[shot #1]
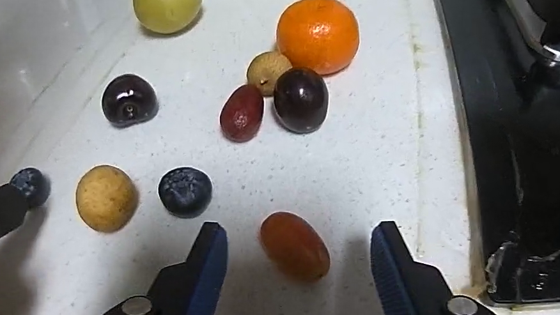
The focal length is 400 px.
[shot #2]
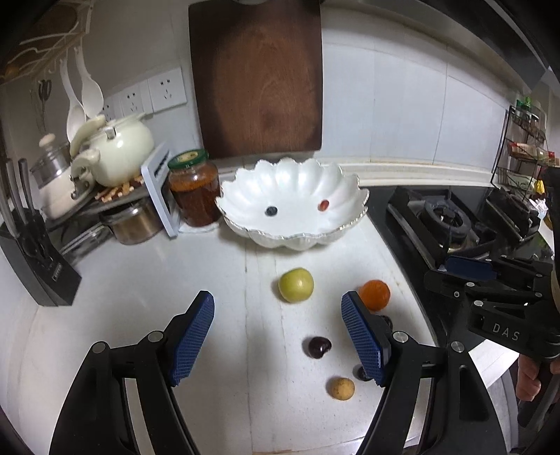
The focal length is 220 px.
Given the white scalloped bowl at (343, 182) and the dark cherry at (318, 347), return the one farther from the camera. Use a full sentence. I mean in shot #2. Seen from the camera, of the white scalloped bowl at (343, 182) and the dark cherry at (318, 347) the further one is the white scalloped bowl.
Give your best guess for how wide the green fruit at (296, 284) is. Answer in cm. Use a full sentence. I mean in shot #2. The green fruit at (296, 284) measures 4.9cm across.
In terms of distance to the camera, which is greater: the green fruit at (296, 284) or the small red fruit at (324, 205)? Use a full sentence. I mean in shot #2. Of the green fruit at (296, 284) and the small red fruit at (324, 205), the more distant from the viewpoint is the small red fruit.
